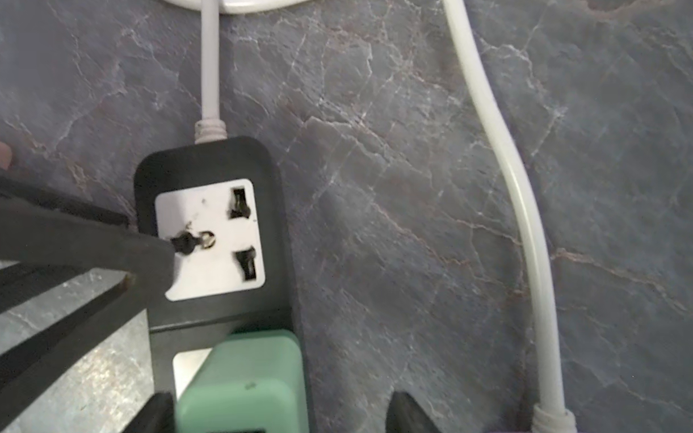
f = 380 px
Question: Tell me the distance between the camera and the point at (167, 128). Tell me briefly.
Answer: It's 15.2 cm away.

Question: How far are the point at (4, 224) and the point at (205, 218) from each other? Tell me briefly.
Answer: Close to 5.8 cm.

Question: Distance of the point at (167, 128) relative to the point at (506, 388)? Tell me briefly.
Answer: roughly 16.6 cm

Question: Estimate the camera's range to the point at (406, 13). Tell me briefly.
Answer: Around 16.5 cm.

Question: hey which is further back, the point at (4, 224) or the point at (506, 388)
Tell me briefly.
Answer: That's the point at (506, 388).

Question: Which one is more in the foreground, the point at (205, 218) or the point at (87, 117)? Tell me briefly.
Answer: The point at (205, 218), it seems.

